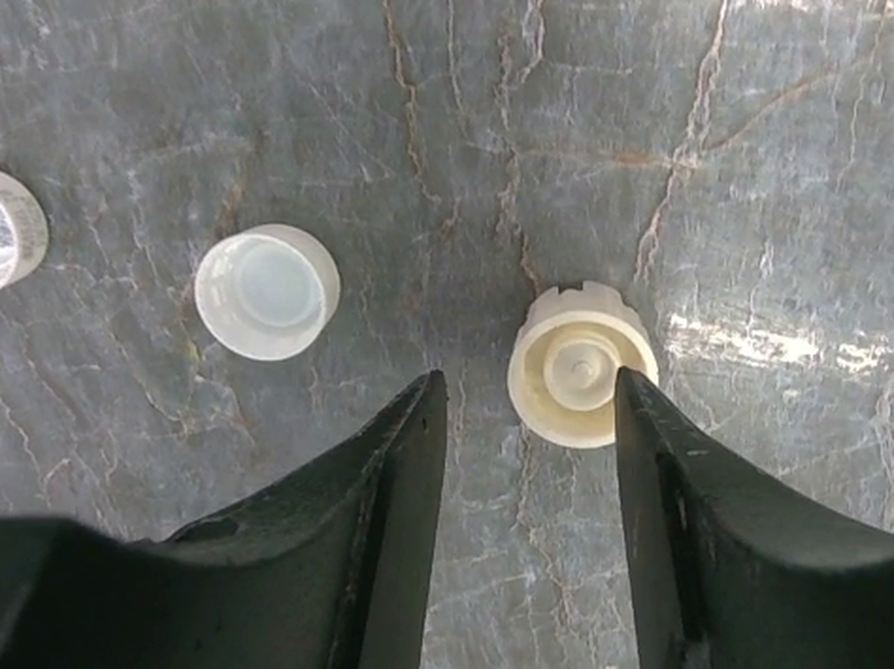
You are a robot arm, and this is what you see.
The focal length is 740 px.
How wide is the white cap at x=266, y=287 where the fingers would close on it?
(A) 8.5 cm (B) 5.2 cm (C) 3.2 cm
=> (C) 3.2 cm
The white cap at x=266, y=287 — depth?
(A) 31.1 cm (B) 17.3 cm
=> (B) 17.3 cm
